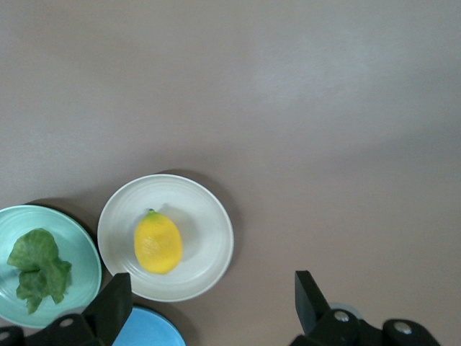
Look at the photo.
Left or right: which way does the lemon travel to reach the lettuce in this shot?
left
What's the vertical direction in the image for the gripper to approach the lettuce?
down
